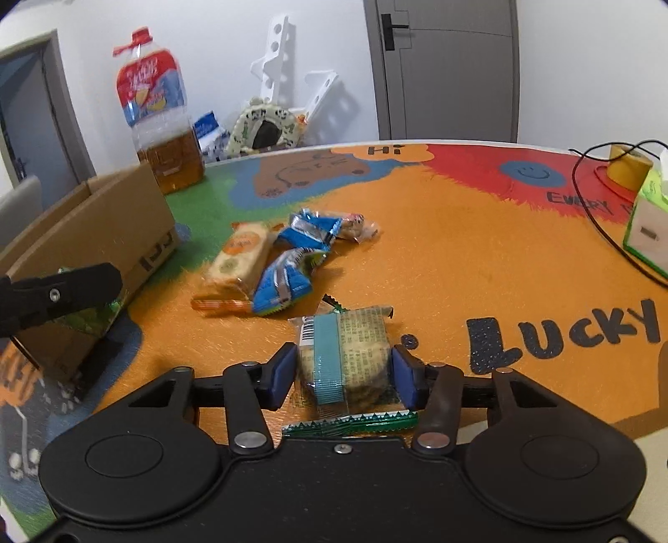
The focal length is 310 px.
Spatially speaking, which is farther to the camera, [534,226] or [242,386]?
[534,226]

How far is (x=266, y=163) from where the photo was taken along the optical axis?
0.467 m

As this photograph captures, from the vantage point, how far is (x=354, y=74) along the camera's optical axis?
1.519 metres

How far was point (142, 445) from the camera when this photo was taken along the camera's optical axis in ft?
0.154

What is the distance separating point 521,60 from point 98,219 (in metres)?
1.960

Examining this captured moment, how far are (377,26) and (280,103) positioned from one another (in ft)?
2.402

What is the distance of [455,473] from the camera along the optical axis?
47 mm

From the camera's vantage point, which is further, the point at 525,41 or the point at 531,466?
the point at 525,41

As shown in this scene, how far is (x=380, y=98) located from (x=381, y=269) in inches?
67.52

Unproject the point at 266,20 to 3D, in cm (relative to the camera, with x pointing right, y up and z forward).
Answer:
(-44.7, 148.6, 131.6)

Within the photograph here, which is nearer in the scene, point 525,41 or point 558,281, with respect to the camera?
point 558,281

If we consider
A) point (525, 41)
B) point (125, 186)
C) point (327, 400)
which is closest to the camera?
point (327, 400)

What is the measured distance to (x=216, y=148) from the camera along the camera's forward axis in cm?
160.8

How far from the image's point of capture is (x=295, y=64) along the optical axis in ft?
4.943

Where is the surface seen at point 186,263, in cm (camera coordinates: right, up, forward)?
(-15.1, 1.2, 27.6)

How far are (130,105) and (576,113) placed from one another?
1416 millimetres

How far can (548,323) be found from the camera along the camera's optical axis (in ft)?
0.551

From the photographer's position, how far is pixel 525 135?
1.429 meters

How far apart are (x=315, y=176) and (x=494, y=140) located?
5.641 ft

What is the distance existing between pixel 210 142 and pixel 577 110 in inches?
79.18

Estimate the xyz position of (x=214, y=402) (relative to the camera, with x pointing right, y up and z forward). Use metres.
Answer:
(-0.041, -0.040, 0.087)

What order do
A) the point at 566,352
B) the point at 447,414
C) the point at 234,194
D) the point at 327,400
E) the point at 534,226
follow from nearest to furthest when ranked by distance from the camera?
the point at 447,414 → the point at 327,400 → the point at 566,352 → the point at 534,226 → the point at 234,194

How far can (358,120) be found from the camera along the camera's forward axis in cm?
171.1
